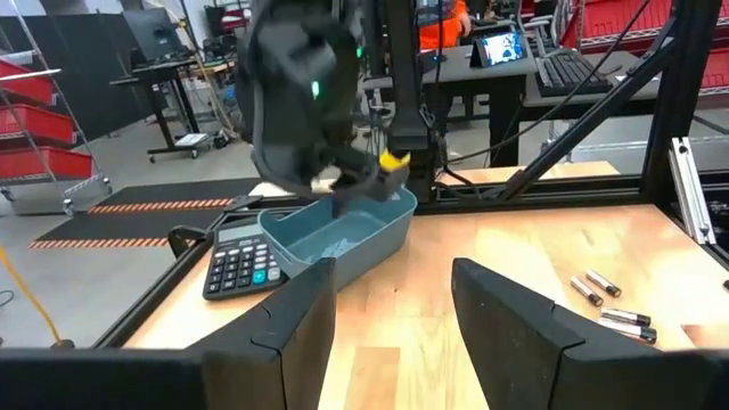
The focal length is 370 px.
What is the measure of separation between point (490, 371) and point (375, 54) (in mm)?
1073

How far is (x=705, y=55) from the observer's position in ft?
1.504

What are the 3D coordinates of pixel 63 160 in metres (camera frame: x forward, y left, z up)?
(3.088, 2.575, 0.411)

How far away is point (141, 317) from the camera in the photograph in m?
0.492

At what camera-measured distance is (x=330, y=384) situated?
0.368m

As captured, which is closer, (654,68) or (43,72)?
(654,68)

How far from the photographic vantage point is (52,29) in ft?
13.165

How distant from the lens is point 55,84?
9.953 feet

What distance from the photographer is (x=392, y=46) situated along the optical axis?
514mm

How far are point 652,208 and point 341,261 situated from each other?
18.79 inches

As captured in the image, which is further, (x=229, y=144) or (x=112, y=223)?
(x=229, y=144)

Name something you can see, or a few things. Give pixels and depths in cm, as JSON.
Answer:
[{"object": "dark calculator", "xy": [243, 261], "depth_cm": 54.7}]

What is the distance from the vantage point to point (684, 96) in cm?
48.1

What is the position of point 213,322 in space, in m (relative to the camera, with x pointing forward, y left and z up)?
(0.472, 0.198, -0.147)

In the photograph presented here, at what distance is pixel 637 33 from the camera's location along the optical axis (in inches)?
71.08

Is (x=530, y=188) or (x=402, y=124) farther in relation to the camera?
(x=530, y=188)

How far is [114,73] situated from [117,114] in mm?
516

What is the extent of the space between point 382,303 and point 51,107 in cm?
383.6
